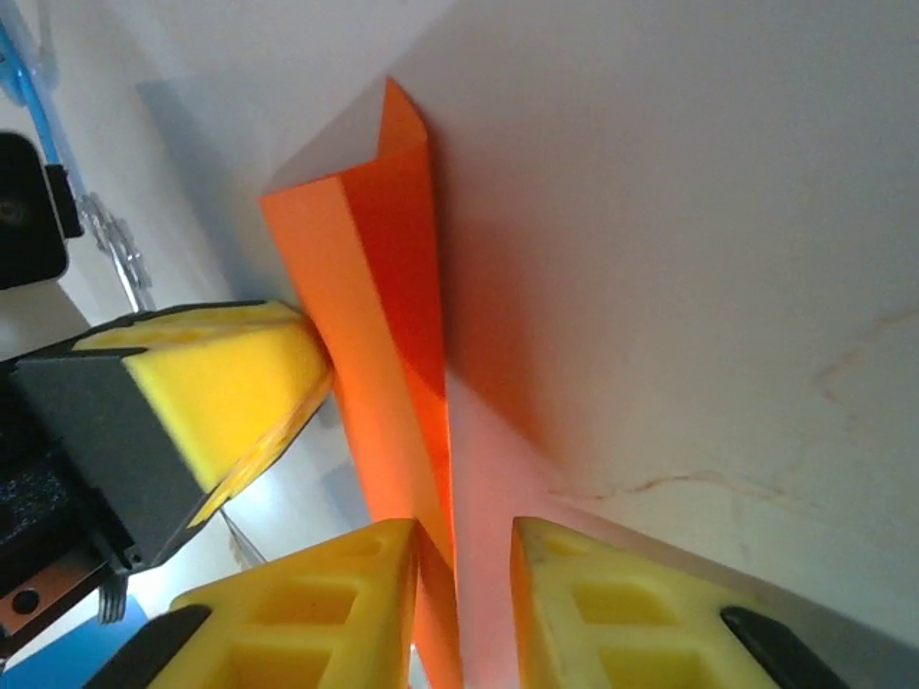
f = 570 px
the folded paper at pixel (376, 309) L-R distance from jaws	1.5 cm left
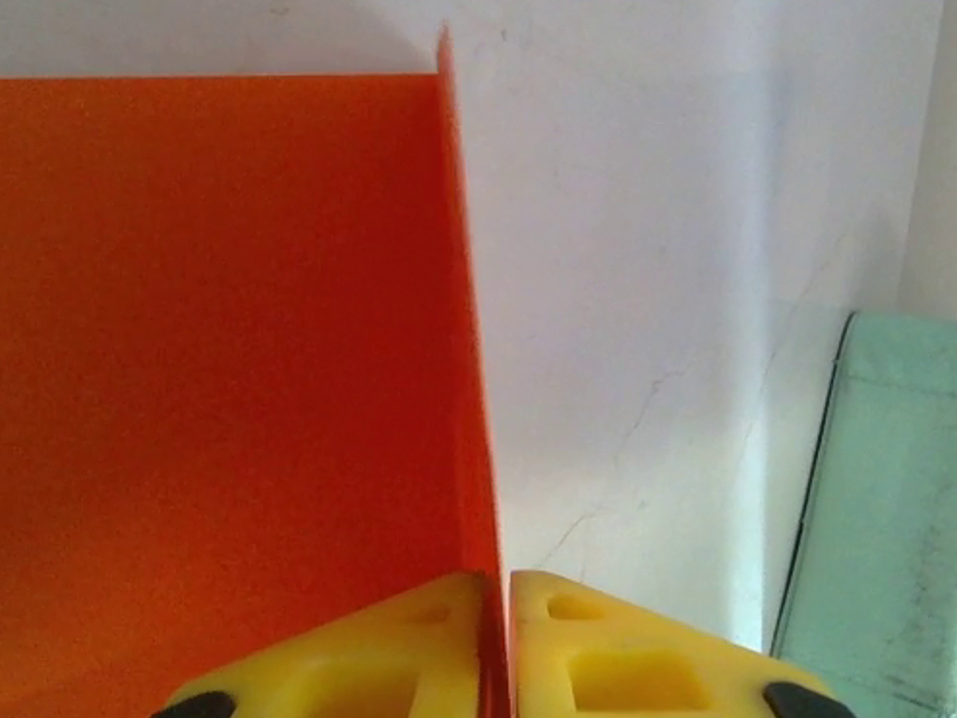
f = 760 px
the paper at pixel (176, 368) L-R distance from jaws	4.5 cm left
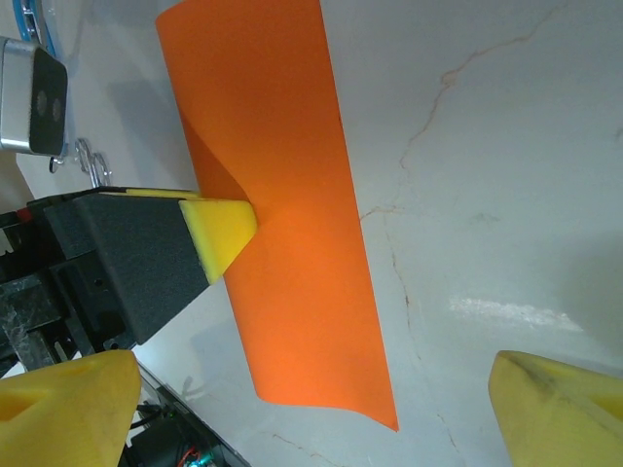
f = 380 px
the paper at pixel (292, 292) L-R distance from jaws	1.1 cm left
